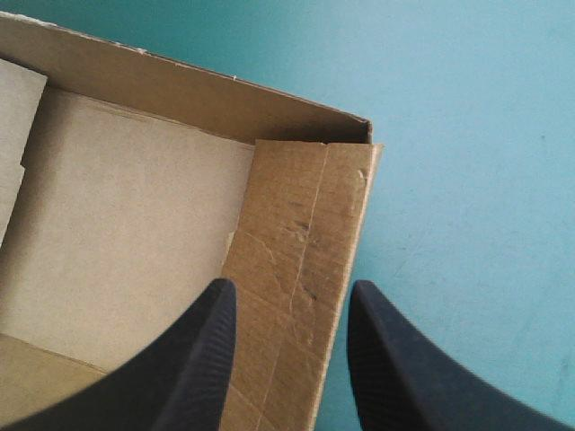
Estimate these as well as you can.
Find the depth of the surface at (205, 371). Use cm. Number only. 8.5
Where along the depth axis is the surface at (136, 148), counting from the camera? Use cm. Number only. 30.1
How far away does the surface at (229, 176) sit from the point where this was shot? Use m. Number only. 0.297
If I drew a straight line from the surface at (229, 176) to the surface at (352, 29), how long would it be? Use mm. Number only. 137
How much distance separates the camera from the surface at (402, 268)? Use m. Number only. 0.296
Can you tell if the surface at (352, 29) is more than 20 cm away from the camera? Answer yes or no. yes
